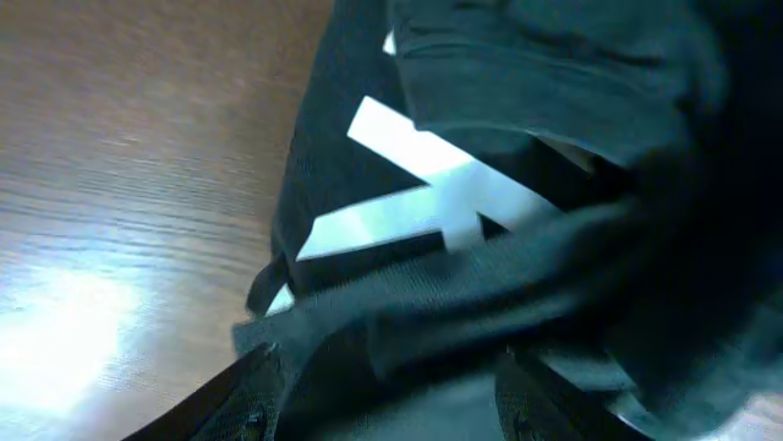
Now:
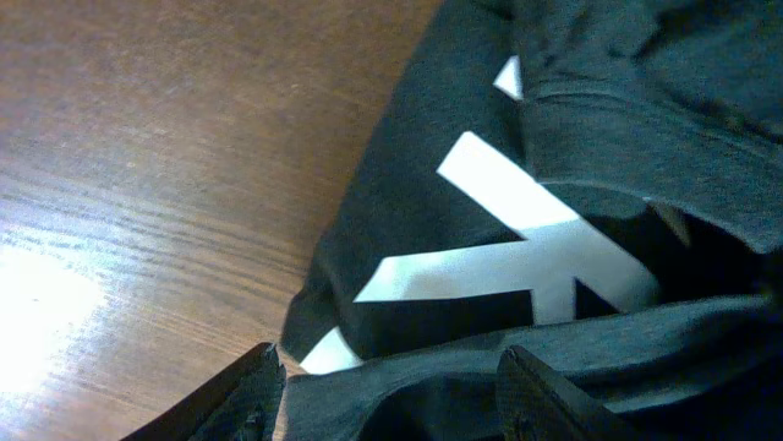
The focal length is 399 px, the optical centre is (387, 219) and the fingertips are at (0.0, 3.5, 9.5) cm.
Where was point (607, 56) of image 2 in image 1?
[454, 8]
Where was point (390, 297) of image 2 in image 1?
[324, 250]
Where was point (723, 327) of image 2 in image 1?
[601, 235]
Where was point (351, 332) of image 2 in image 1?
[296, 285]
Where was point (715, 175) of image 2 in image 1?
[566, 100]
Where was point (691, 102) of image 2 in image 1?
[545, 37]
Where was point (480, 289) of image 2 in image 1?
[397, 233]
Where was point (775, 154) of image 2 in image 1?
[619, 73]
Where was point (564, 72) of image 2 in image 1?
[416, 28]
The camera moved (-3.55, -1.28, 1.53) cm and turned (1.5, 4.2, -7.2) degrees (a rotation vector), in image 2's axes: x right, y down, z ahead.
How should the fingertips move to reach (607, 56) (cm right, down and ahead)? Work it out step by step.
Match in image 1: (454, 8)
Lens distortion: small
With the camera's turn undone = (454, 8) rotated by (-1.5, -4.2, 7.2) degrees = (448, 31)
Disparity in x = 448 - 607 = -159 px
Pixels from centre = 448 - 387 = 61 px
Depth = (focal length * move right - pixels from centre * move ahead) / disparity = (399 * (-3.55) - 61 * 1.53) / (-159) = (-1416.45 - 93.33) / (-159) = -1509.78 / (-159) = 9.5 cm
Right of the camera = (x - centre x) * depth / focal length = (607 - 387) * 9.5 / 399 = 5.2 cm
Down from the camera = (y - centre y) * depth / focal length = (56 - 219) * 9.5 / 399 = -3.9 cm
From the fingertips = (right, down, depth) - fingertips = (5.2, -3.9, 9.5) - (0.0, 3.5, 9.5) = (5.2, -7.4, 0.0) cm
Would closing now pinch that exact spot? no
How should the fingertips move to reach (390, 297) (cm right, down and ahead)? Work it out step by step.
Match in image 1: (324, 250)
Lens distortion: small
With the camera's turn undone = (324, 250) rotated by (-1.5, -4.2, 7.2) degrees = (289, 251)
Disparity in x = 289 - 390 = -101 px
Pixels from centre = 289 - 387 = -98 px
Depth = (focal length * move right - pixels from centre * move ahead) / disparity = (399 * (-3.55) - (-98) * 1.53) / (-101) = (-1416.45 - (-149.94)) / (-101) = -1266.51 / (-101) = 12.5 cm
Right of the camera = (x - centre x) * depth / focal length = (390 - 387) * 12.5 / 399 = 0.1 cm
Down from the camera = (y - centre y) * depth / focal length = (297 - 219) * 12.5 / 399 = 2.4 cm
From the fingertips = (right, down, depth) - fingertips = (0.1, 2.4, 12.5) - (0.0, 3.5, 9.5) = (0.1, -1.1, 3.0) cm
Would closing now pinch that exact spot? no
